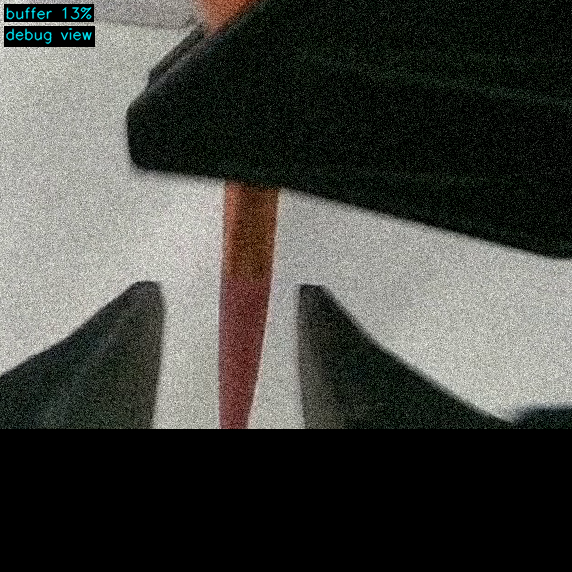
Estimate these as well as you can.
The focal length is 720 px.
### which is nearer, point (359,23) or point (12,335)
Point (359,23) is nearer the lens.

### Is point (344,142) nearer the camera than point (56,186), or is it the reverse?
Should be point (344,142).

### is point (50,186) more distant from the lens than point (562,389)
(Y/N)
N

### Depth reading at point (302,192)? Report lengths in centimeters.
That's 12.3 cm.

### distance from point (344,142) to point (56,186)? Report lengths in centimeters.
roughly 26.6 cm

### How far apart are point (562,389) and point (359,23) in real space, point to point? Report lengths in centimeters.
36.1 cm

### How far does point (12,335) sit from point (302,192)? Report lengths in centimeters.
They're about 24.4 cm apart.

